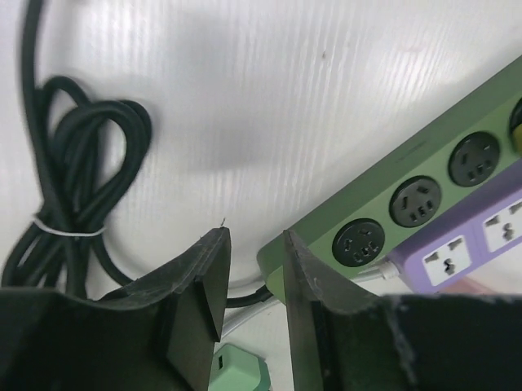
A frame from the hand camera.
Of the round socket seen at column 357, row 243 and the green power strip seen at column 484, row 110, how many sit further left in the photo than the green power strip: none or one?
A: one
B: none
A
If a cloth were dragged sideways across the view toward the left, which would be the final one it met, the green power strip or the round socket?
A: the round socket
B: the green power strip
A
